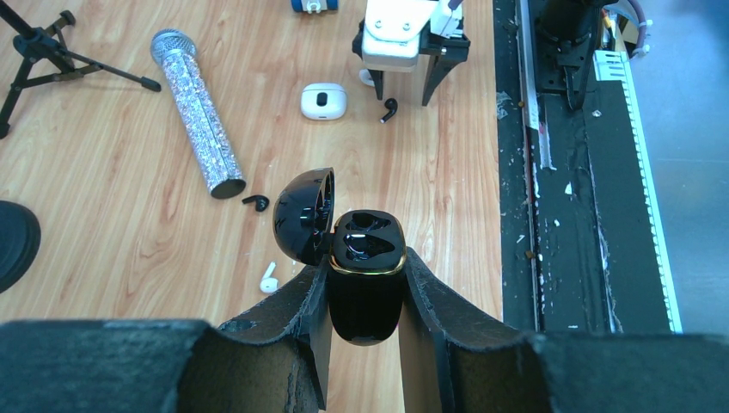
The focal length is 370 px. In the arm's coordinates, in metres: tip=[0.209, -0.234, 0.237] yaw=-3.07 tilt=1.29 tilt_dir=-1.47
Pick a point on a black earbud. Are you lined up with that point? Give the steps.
Black earbud: pixel (390, 103)
Where the gripper would land if lowered straight down: (367, 253)
Gap right in the picture: about 0.008 m
Gap up in the picture: about 0.249 m
Picture right, in the arm's axes = (cos(yaw), sin(yaw)) = (cos(-3.07), sin(-3.07)) = (-0.997, -0.072)
Picture up, in the arm's axes = (-sin(yaw), cos(yaw)) = (0.072, -0.997)
Move = gap right * picture right + gap up * picture up = 0.008 * (-0.997, -0.072) + 0.249 * (0.072, -0.997) = (0.010, -0.249) m
New position = tip + move = (0.209, -0.234) + (0.010, -0.249) = (0.219, -0.483) m
Distance to move = sqrt(0.010^2 + (-0.249)^2) = 0.249 m
Lined up (within 0.02 m)? 0.249 >= 0.02, so no
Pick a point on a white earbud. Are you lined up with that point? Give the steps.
White earbud: pixel (266, 283)
Where the gripper would land if lowered straight down: (367, 253)
Gap right in the picture: about -0.116 m
Gap up in the picture: about 0.032 m (measured parallel to the ground, though from here the point appears below the landing spot)
Picture right, in the arm's axes = (cos(yaw), sin(yaw)) = (cos(-3.07), sin(-3.07)) = (-0.997, -0.072)
Picture up, in the arm's axes = (-sin(yaw), cos(yaw)) = (0.072, -0.997)
Move = gap right * picture right + gap up * picture up = -0.116 * (-0.997, -0.072) + 0.032 * (0.072, -0.997) = (0.118, -0.024) m
New position = tip + move = (0.209, -0.234) + (0.118, -0.024) = (0.327, -0.258) m
Distance to move = sqrt(0.118^2 + (-0.024)^2) = 0.120 m
Lined up (within 0.02 m)? 0.120 >= 0.02, so no
